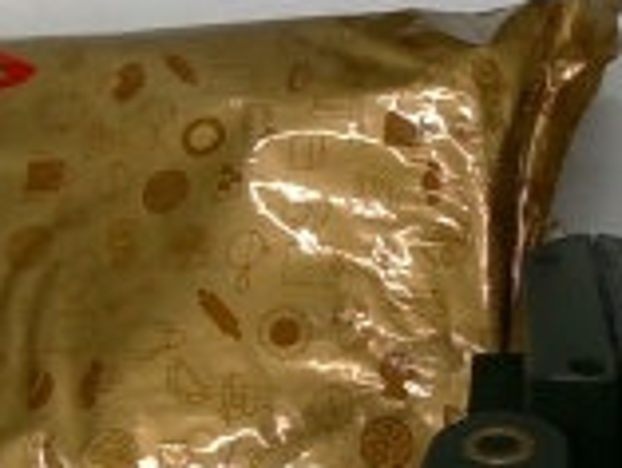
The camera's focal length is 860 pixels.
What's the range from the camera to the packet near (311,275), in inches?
The packet near (311,275) sits about 3.9 inches away.

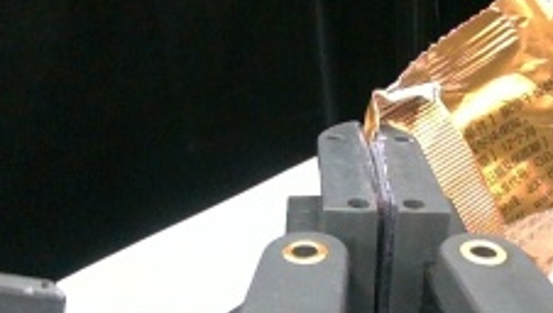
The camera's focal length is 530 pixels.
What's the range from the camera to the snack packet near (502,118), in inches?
The snack packet near (502,118) sits about 4.6 inches away.

